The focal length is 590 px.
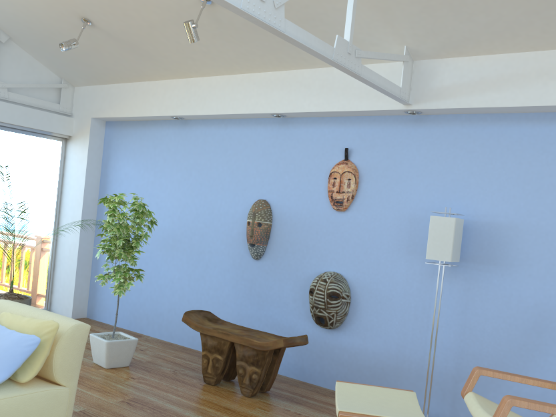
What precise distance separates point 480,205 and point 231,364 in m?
2.21

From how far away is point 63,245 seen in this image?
256 inches

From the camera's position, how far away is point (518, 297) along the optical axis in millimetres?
4003

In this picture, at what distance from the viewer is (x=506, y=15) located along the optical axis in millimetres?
3659

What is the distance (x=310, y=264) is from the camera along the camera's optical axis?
16.2 feet

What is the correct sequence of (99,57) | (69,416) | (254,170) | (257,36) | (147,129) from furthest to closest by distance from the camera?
(147,129), (99,57), (254,170), (257,36), (69,416)

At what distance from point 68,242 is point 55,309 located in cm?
78

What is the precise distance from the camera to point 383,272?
14.9ft

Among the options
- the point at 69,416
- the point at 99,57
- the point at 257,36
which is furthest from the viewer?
the point at 99,57

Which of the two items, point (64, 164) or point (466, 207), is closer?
point (466, 207)

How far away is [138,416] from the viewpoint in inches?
143

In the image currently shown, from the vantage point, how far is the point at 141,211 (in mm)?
4702

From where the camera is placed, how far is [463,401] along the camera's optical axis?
4145 mm

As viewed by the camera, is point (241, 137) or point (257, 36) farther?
point (241, 137)

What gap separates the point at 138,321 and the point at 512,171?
386 centimetres

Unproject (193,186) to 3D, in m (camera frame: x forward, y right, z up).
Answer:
(5.72, -0.82, 0.21)

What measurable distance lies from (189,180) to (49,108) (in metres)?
1.89

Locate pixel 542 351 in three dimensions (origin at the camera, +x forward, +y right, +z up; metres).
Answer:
(3.90, 1.72, -0.93)

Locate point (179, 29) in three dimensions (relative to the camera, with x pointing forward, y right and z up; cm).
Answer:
(487, -80, 146)

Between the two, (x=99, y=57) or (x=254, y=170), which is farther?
(x=99, y=57)

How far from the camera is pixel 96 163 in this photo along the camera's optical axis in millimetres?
6464

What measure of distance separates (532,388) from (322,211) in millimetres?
1992

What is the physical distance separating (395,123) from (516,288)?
1489mm
